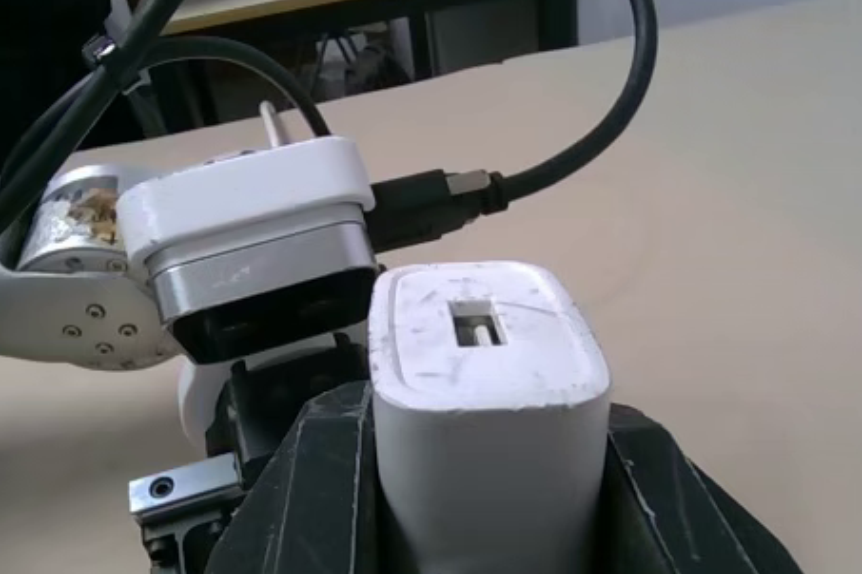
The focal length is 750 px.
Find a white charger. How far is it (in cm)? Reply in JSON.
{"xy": [489, 379], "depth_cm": 6.8}
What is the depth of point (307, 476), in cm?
7.0
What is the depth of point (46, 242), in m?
0.24
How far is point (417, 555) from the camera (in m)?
0.07
